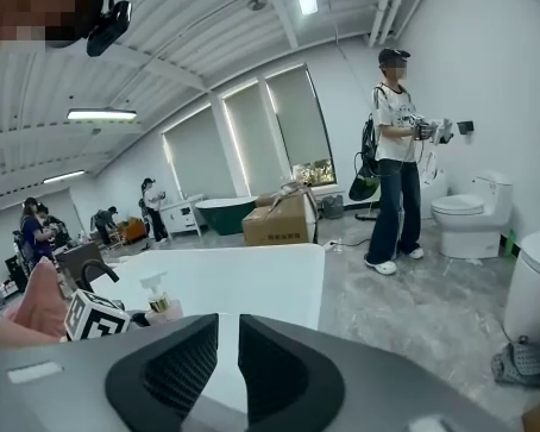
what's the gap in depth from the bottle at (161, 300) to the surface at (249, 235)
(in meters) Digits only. 1.82
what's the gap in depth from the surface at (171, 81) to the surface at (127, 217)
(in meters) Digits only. 2.00
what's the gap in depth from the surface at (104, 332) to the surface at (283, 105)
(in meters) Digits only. 2.82
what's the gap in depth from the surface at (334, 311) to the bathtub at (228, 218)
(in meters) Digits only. 1.83
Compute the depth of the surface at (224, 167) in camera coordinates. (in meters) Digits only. 3.48
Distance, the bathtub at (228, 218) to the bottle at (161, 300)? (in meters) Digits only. 2.81
